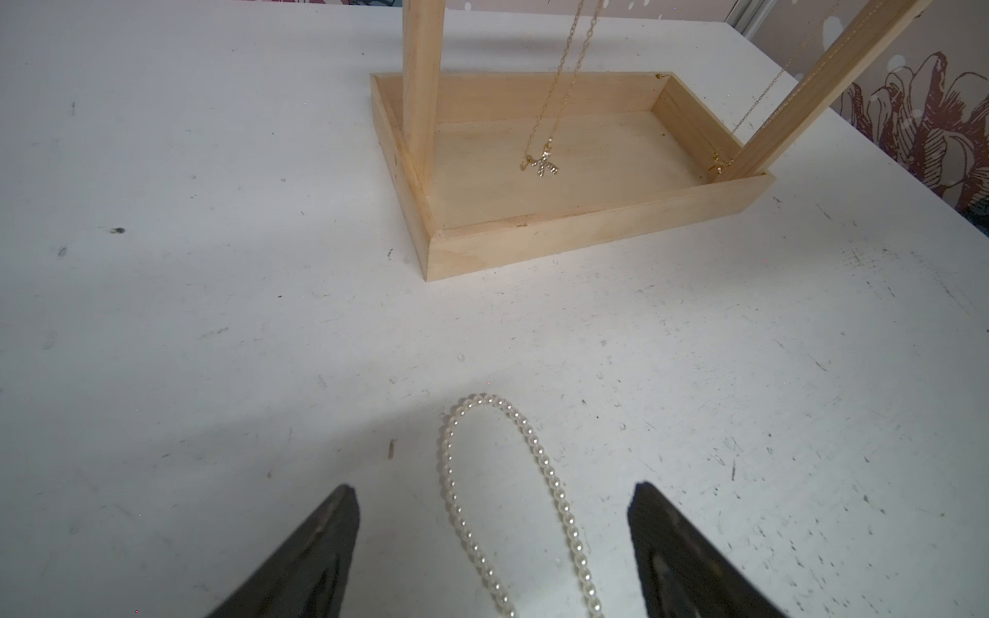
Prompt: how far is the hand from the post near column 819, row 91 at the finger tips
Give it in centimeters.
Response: 32.7 centimeters.

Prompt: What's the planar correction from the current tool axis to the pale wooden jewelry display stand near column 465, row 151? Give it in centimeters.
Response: Left 2.2 centimeters / up 6.3 centimeters.

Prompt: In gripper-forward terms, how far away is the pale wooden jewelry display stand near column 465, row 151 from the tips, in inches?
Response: 9.5 inches.

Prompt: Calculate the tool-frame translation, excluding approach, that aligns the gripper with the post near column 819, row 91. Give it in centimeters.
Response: Right 22.6 centimeters / up 10.2 centimeters.

